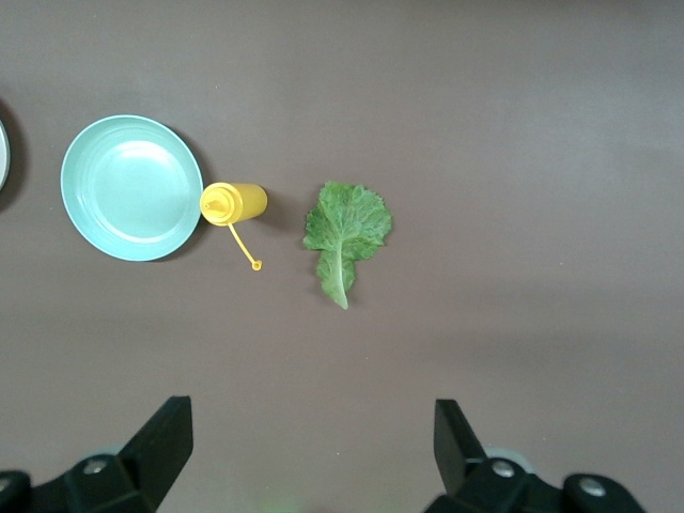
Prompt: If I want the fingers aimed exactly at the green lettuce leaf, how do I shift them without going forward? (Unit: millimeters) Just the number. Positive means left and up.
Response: -22, 62

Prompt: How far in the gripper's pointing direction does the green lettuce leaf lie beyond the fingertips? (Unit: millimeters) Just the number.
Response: 421

